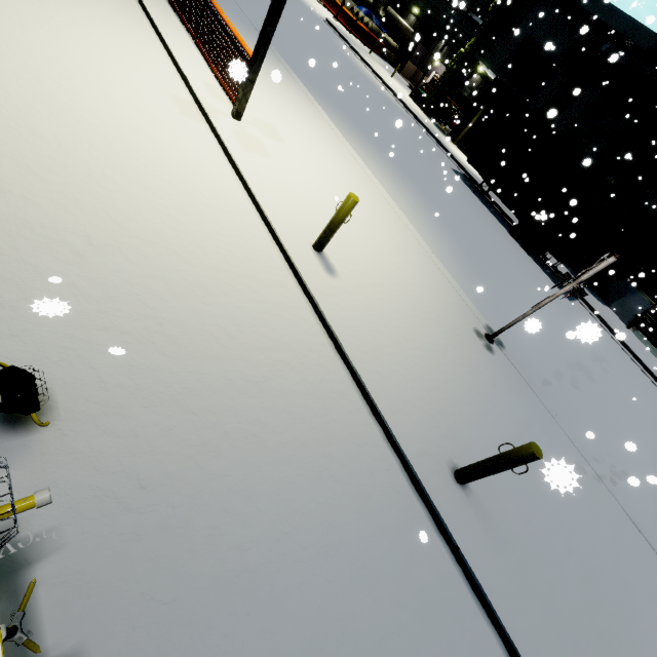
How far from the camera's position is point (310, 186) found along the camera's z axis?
7.38m

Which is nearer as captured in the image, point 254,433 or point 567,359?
point 254,433

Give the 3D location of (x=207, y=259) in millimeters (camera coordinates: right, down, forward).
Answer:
(-1662, -955, 4527)

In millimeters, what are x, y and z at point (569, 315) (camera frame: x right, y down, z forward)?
(11381, -607, 15531)

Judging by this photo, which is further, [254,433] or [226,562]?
[254,433]

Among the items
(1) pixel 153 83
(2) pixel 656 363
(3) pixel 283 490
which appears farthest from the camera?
(2) pixel 656 363

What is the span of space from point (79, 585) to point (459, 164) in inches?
1068

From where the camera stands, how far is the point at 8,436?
240 centimetres

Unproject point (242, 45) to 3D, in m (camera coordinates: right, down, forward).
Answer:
(-1.85, -6.10, 7.08)

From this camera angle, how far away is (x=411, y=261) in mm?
8078

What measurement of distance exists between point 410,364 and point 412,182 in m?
10.8

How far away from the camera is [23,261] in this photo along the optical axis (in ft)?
10.4

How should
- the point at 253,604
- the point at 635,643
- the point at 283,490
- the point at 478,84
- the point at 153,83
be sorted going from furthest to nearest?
the point at 478,84 > the point at 153,83 > the point at 635,643 > the point at 283,490 > the point at 253,604

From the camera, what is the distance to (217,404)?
134 inches

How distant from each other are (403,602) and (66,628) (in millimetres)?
2845

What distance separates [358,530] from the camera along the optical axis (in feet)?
11.4

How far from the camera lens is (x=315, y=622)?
2.78 meters

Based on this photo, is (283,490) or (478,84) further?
(478,84)

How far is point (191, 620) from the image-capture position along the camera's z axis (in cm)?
238

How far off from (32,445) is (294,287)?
3.56 meters

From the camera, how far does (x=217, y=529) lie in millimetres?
2775

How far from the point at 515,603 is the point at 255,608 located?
3.21m

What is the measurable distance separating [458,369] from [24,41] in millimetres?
8948
